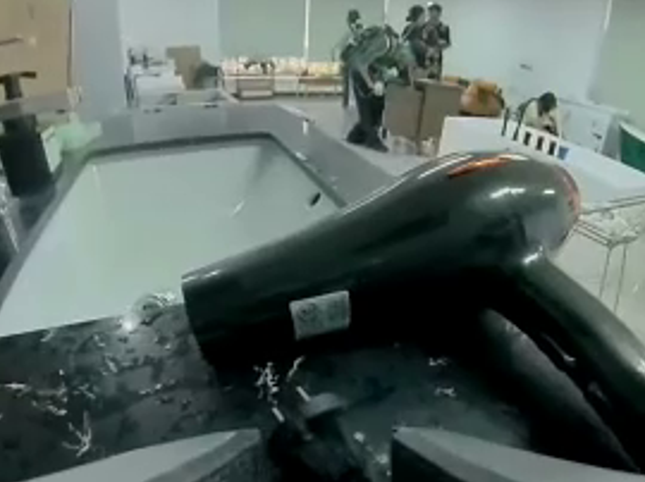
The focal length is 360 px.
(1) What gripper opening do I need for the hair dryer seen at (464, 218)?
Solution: 5.8 cm
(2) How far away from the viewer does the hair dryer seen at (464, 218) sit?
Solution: 16.4 cm
